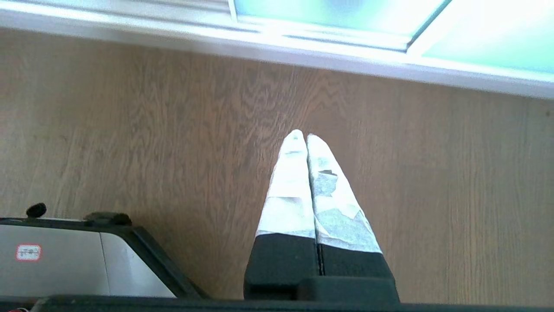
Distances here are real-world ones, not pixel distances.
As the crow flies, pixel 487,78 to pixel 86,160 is 37.7 in.
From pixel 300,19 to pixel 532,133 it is 25.8 in.
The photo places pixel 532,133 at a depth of 27.8 in.
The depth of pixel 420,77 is 27.1 in.
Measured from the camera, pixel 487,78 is 25.5 in away.
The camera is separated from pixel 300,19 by 23.7 in.
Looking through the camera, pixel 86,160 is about 25.6 in away.
